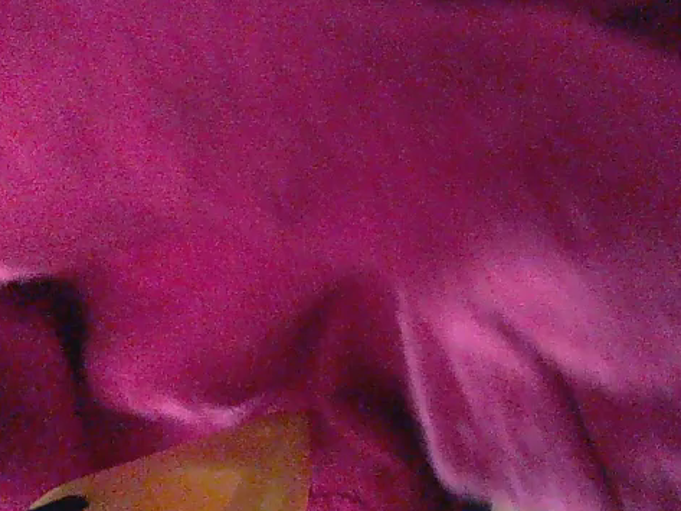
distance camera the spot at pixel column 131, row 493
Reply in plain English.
I'd say 2.7 inches.
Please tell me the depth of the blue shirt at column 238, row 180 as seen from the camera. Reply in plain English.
I'd need a view that shows the blue shirt, and this one doesn't.
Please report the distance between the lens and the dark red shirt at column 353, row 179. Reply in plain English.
It's 2.4 inches away.
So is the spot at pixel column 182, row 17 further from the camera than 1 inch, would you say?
yes
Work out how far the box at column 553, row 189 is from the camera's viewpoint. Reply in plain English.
This photo doesn't show any box.
